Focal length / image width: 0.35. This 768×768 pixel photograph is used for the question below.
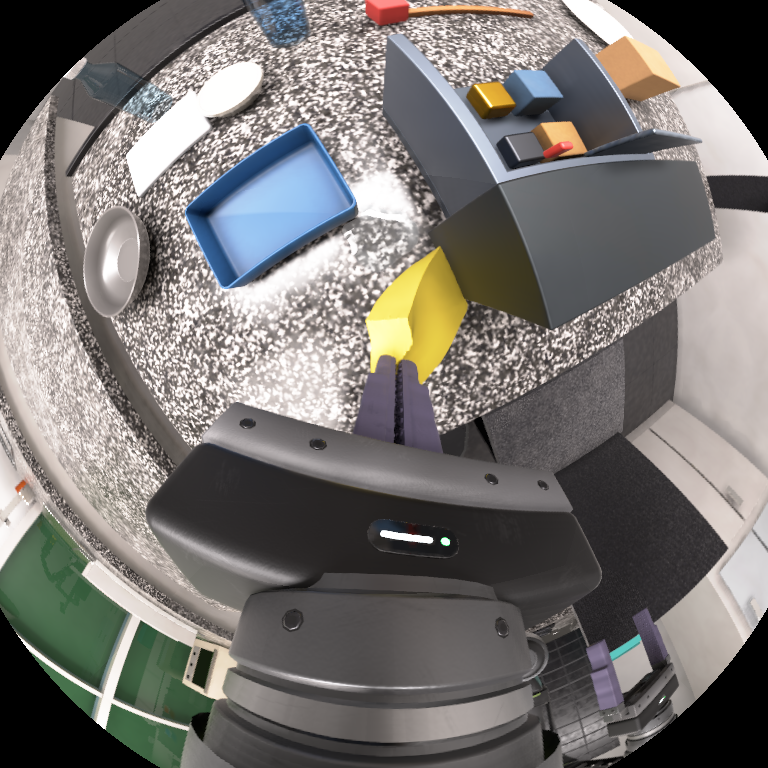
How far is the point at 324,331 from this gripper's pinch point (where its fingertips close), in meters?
0.178

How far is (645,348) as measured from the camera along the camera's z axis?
3.830 feet

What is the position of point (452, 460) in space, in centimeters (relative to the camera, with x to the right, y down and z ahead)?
(2.0, 2.3, 7.5)

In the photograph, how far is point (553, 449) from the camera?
77.3cm

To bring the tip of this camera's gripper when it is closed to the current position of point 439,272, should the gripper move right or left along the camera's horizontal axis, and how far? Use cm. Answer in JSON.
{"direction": "right", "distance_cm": 4.9}

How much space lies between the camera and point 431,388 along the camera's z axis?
0.368 meters

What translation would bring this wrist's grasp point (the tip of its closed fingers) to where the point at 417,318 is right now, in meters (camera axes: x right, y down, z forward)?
(0.018, -0.041, 0.009)

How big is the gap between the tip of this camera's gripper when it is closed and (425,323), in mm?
55

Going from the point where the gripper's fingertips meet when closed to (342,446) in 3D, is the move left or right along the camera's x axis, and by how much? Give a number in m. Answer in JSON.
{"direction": "left", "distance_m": 0.018}

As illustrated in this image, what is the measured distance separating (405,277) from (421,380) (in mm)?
94

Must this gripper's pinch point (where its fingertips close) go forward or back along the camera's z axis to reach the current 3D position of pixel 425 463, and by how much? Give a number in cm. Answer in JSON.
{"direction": "back", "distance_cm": 11.4}

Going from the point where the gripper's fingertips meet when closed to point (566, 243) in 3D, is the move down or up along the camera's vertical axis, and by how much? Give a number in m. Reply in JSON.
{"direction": "up", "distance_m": 0.073}

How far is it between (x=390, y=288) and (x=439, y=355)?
0.232 ft

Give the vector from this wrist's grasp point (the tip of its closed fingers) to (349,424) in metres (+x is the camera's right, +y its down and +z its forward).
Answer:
(-0.058, 0.067, 0.202)

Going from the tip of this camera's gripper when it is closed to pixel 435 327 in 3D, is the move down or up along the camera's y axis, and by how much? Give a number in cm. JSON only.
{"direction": "up", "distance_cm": 4.2}

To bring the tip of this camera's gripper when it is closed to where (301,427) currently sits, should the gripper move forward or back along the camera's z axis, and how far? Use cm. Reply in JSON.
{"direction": "back", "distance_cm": 11.3}

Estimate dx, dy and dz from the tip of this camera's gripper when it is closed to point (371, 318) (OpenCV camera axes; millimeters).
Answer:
(-15, -36, -10)

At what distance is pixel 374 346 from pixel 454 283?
0.151 meters

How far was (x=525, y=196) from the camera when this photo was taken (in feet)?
0.343

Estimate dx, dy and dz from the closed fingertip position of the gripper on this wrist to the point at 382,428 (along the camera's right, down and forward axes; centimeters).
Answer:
(-0.8, 2.4, -8.6)
